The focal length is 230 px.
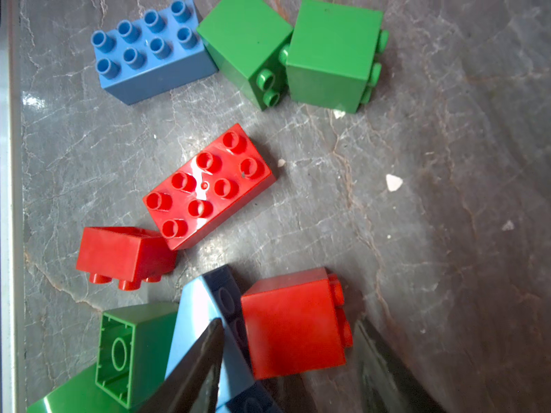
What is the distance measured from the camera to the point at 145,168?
0.15 m

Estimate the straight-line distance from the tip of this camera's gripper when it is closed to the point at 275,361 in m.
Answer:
0.01

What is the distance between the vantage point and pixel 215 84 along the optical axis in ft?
0.48

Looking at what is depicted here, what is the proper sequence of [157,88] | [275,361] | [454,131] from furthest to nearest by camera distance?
1. [157,88]
2. [454,131]
3. [275,361]

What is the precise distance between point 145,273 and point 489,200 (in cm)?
17.8

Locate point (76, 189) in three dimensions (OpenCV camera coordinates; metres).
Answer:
(-0.128, -0.011, 0.155)

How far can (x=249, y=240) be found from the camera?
0.14 m

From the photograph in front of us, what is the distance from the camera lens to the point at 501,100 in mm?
118

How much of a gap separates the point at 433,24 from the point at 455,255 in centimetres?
12.2

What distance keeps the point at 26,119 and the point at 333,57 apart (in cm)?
20.8

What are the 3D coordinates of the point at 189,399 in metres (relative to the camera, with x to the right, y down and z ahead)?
(-0.023, 0.049, 0.066)

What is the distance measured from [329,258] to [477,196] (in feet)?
0.27

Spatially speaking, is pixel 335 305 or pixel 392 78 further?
pixel 392 78

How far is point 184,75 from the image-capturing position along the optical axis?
0.14m

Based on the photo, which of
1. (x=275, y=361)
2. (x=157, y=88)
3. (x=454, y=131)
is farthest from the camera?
(x=157, y=88)

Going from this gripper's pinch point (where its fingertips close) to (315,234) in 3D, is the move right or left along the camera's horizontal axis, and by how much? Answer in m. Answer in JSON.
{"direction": "right", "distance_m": 0.019}

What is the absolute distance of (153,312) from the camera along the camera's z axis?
0.12 m

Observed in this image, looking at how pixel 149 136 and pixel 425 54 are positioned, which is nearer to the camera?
pixel 425 54

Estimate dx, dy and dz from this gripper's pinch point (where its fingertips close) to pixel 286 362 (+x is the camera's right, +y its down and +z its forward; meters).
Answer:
(0.001, 0.013, 0.003)

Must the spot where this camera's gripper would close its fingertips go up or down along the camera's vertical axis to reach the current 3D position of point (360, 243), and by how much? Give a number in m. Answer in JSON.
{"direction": "up", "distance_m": 0.029}

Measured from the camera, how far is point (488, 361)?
0.11 metres

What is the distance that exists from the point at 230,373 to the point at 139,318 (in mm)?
50

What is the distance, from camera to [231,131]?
11.7cm

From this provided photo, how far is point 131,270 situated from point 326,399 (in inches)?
4.52

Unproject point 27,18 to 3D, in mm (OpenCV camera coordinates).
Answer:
(-180, -128, 173)

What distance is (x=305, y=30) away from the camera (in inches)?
4.23

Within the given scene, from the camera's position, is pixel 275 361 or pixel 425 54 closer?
pixel 275 361
